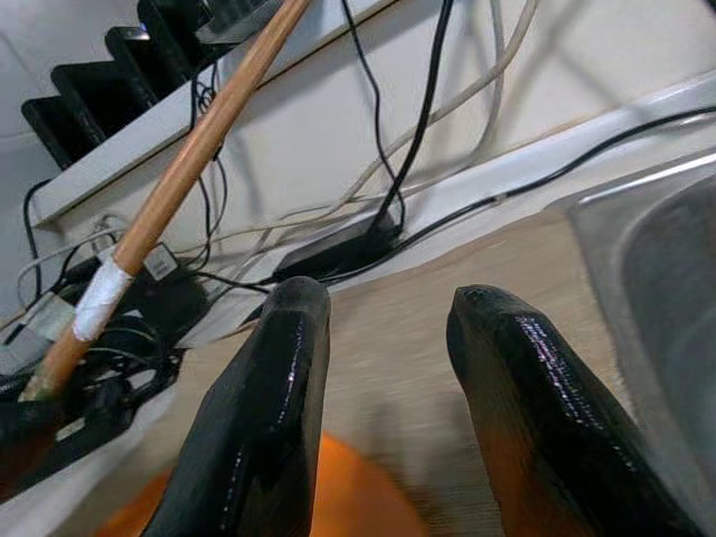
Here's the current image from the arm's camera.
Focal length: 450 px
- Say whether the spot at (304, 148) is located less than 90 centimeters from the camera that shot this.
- yes
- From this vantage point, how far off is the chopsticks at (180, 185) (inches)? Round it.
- approximately 6 inches
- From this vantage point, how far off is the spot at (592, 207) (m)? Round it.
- approximately 0.33 meters
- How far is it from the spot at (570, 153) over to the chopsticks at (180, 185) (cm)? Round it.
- approximately 36 centimeters
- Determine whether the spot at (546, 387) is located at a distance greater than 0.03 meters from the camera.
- yes
